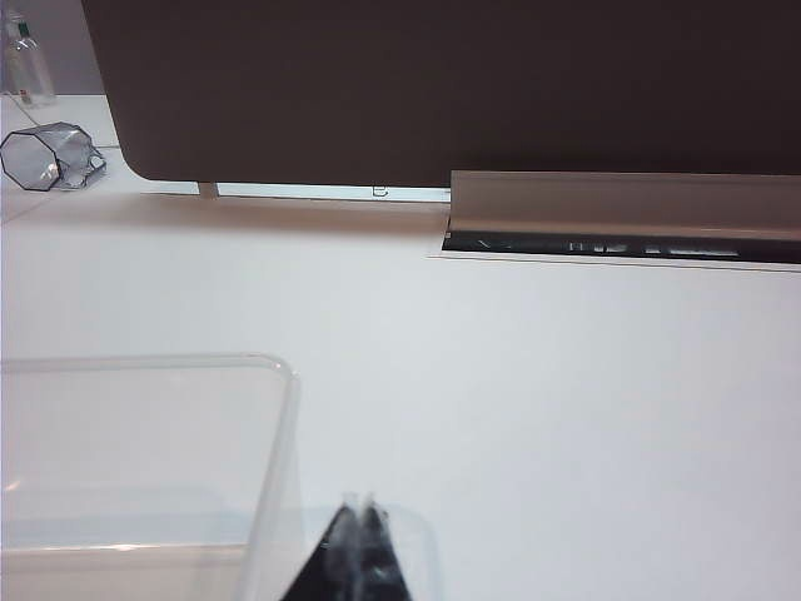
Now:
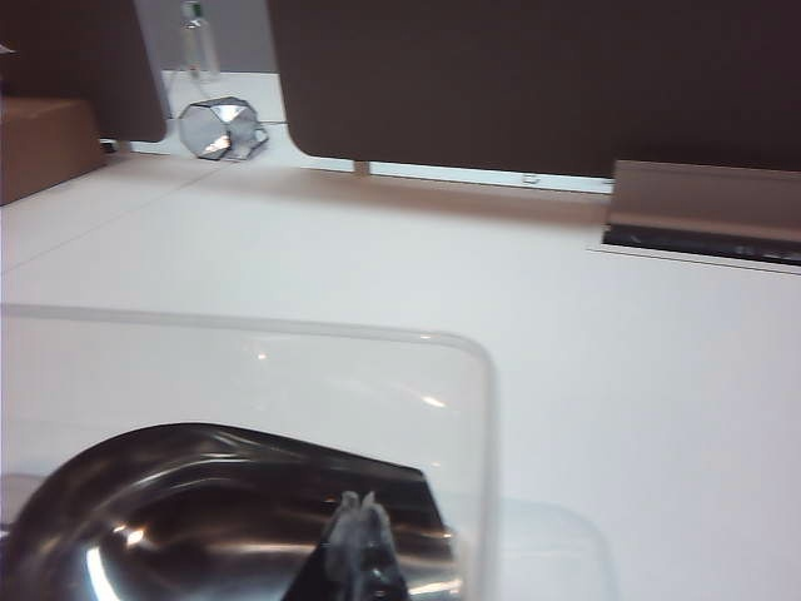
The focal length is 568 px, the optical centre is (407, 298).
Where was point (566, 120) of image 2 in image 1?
[402, 135]
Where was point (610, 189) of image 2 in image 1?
[449, 198]
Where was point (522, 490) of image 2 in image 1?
[357, 496]
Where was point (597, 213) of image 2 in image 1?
[440, 221]
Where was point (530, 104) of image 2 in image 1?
[366, 121]
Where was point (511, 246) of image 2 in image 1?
[358, 258]
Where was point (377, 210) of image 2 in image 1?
[224, 233]
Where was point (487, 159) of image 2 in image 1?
[333, 175]
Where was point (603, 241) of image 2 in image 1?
[443, 247]
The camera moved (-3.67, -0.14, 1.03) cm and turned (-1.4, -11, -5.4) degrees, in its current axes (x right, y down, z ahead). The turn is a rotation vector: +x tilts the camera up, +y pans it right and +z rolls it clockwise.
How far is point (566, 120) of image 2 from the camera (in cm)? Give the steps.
In image 1: (402, 135)
Lens distortion: small
Without the rotation = (402, 135) rotated by (1.4, 11, 5.4) degrees = (529, 122)
Parallax in x = 529 - 566 = -37 px
Pixels from centre = 529 - 407 = 122 px
Depth = (focal length × move right - pixels from centre × move ahead) / parallax = (568 × (-3.67) - 122 × 1.03) / (-37) = (-2084.56 - 125.66) / (-37) = -2210.22 / (-37) = 59.7 cm
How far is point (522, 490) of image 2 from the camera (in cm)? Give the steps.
In image 1: (357, 496)
Lens distortion: small
Without the rotation = (357, 496) rotated by (1.4, 11, 5.4) degrees = (449, 480)
Parallax in x = 449 - 522 = -73 px
Pixels from centre = 449 - 407 = 42 px
Depth = (focal length × move right - pixels from centre × move ahead) / parallax = (568 × (-3.67) - 42 × 1.03) / (-73) = (-2084.56 - 43.26) / (-73) = -2127.82 / (-73) = 29.1 cm
